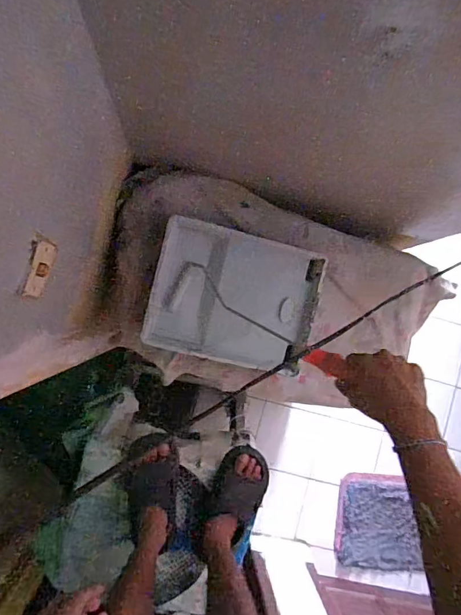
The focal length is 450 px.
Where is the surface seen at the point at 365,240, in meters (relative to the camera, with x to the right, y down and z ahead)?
(0.288, -0.142, 0.946)

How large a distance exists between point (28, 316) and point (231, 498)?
0.627 m

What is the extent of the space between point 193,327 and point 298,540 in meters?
1.422

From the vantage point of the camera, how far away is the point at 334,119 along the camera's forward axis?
34.37 inches

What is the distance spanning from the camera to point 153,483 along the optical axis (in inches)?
40.25

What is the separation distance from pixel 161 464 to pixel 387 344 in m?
0.580

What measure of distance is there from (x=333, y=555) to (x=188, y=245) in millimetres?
1635

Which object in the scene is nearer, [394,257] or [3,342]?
[3,342]

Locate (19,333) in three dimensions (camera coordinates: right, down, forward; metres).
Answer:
(-0.297, 0.036, 0.635)

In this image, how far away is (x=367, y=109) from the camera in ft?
2.746

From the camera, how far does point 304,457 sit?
1973mm

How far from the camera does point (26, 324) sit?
2.119ft

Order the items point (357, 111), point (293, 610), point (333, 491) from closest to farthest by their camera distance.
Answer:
point (357, 111) < point (293, 610) < point (333, 491)

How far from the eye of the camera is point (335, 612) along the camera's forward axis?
5.394ft

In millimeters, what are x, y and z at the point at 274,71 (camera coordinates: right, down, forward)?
(87, -463, 868)

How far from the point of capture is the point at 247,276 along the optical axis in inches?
37.88

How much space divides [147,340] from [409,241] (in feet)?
1.967

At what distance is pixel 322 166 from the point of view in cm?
91.5

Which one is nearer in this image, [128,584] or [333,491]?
[128,584]

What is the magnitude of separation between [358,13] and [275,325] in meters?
0.593

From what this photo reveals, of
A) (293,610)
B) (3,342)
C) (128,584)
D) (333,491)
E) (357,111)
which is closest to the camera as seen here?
(3,342)

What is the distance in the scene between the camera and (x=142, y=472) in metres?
1.031

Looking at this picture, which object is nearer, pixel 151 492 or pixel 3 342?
pixel 3 342
